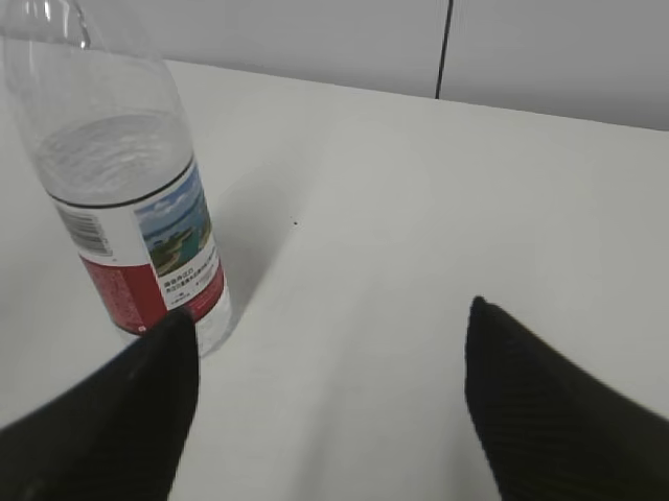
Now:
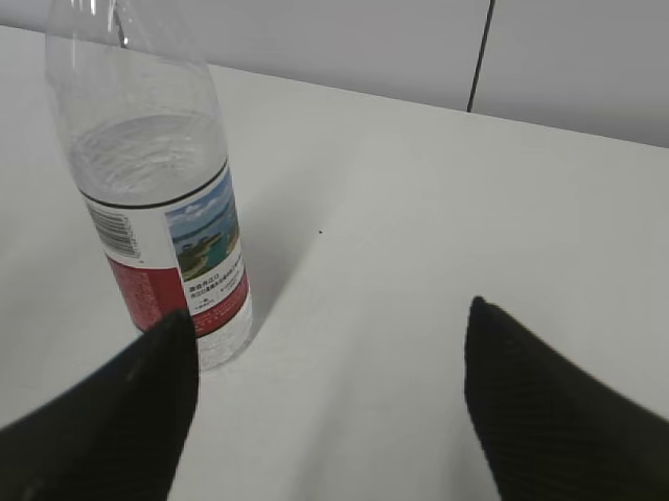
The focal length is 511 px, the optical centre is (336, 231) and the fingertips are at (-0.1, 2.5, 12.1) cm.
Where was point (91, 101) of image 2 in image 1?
[53, 105]
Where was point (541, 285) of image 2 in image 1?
[522, 270]
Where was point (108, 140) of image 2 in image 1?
[73, 142]
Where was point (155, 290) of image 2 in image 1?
[130, 287]
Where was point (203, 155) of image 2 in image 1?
[169, 152]
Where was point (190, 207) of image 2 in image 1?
[159, 203]
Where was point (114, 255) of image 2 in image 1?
[87, 254]
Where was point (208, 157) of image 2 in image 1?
[174, 153]
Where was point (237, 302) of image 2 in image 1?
[214, 294]
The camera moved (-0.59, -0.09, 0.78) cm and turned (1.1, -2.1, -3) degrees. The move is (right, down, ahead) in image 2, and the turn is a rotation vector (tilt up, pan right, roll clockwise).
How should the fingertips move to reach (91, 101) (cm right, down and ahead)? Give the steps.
In image 1: (53, 105)
Lens distortion: small
With the camera's turn undone = (53, 105) rotated by (-1.1, 2.1, 3) degrees = (85, 104)
Parallax in x = 85 - 91 = -6 px, too small to triangulate
Estimated depth ~ 19.3 cm
Right of the camera = (x - centre x) * depth / focal length = (91 - 336) * 19.3 / 511 = -9.3 cm
Down from the camera = (y - centre y) * depth / focal length = (101 - 231) * 19.3 / 511 = -4.9 cm
Offset = (right, down, depth) - fingertips = (-9.3, -4.9, 19.3) - (-0.1, 2.5, 12.1) = (-9.2, -7.4, 7.2) cm
Between the fingers? no
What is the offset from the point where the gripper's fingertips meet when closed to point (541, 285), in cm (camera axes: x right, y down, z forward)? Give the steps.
In image 1: (522, 270)
Lens distortion: small
With the camera's turn undone = (522, 270) rotated by (-1.1, 2.1, 3) degrees = (541, 291)
Parallax in y = 291 - 285 = 6 px, too small to triangulate
Estimated depth ~ 35.1 cm
Right of the camera = (x - centre x) * depth / focal length = (541 - 336) * 35.1 / 511 = 14.1 cm
Down from the camera = (y - centre y) * depth / focal length = (285 - 231) * 35.1 / 511 = 3.7 cm
Offset = (right, down, depth) - fingertips = (14.1, 3.7, 35.1) - (-0.1, 2.5, 12.1) = (14.2, 1.2, 23.0) cm
Between the fingers? no
